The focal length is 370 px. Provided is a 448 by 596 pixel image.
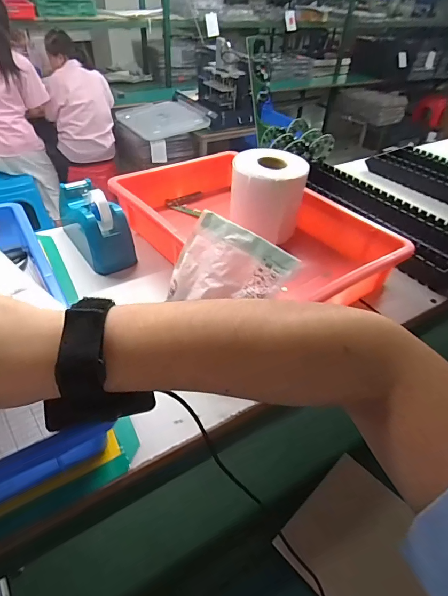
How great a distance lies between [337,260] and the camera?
529 mm

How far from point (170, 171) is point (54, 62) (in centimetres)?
234.0

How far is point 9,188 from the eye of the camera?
228.4 cm

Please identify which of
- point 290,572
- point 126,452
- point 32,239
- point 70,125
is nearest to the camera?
point 126,452

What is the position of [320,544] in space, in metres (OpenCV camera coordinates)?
(0.169, 0.433, 0.655)

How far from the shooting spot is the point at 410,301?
20.24 inches

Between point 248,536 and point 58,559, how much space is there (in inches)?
11.59

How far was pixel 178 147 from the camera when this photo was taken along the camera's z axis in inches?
97.28

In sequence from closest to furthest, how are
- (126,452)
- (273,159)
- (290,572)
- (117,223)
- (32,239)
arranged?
(126,452), (32,239), (117,223), (273,159), (290,572)

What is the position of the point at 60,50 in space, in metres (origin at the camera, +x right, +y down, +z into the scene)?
(-0.994, -1.504, 2.268)

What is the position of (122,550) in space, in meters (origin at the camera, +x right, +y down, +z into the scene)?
(-0.162, 0.404, 0.590)

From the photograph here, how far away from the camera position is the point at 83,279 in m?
0.482

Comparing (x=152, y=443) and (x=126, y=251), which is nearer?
(x=152, y=443)

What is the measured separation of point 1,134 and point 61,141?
393 mm

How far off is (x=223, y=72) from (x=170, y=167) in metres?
2.230

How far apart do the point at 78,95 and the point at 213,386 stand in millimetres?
2658

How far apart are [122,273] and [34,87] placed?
234.0cm

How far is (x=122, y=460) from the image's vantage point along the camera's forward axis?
302 millimetres

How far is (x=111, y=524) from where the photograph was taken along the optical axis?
60.2cm

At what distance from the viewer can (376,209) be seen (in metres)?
0.645

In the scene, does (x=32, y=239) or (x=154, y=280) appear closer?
(x=32, y=239)

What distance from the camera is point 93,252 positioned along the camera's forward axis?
1.563 ft

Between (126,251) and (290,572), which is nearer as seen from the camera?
(126,251)
